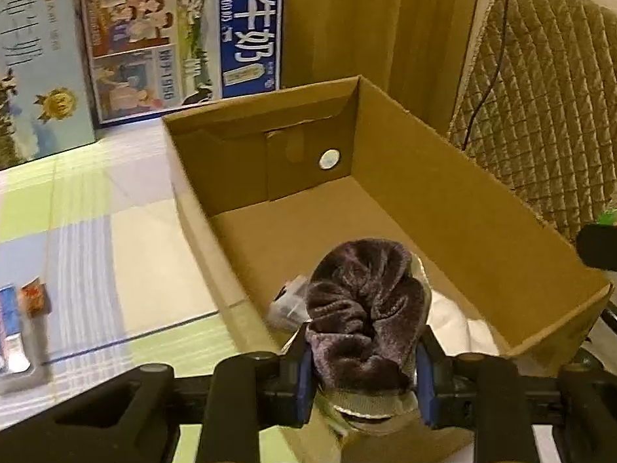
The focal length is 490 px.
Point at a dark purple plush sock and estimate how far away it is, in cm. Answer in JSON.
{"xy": [365, 315], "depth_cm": 13.4}
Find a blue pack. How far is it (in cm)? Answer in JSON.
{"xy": [5, 336], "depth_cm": 30.7}
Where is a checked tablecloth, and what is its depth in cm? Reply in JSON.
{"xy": [54, 220], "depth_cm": 46.2}
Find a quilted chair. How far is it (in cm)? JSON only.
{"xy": [565, 108], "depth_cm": 75.8}
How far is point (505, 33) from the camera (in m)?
0.82
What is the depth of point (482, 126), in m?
0.92
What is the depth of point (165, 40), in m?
0.57
